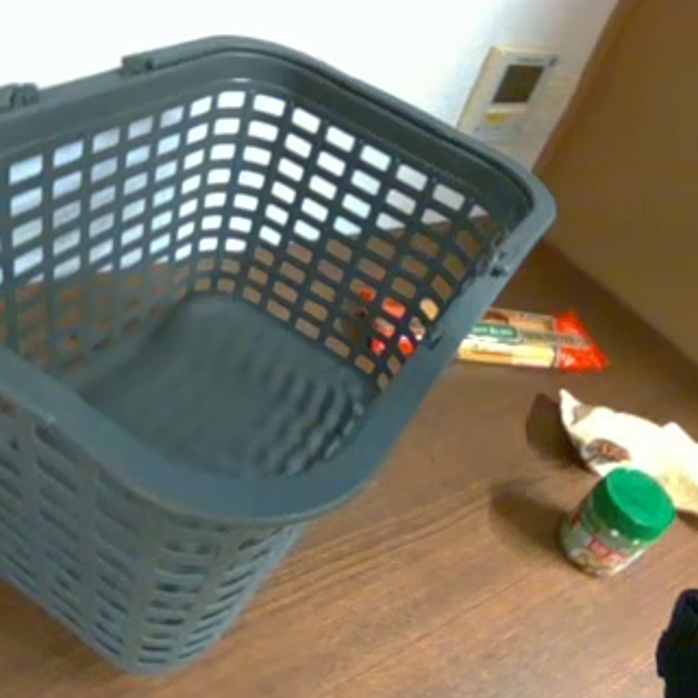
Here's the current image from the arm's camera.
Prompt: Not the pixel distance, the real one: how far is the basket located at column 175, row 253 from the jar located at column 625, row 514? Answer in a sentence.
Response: The segment joining the basket located at column 175, row 253 and the jar located at column 625, row 514 has a length of 454mm.

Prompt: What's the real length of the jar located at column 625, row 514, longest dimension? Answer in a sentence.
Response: The real-world length of the jar located at column 625, row 514 comes to approximately 100mm.

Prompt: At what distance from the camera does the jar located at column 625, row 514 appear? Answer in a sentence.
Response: The range from the camera to the jar located at column 625, row 514 is 593mm.

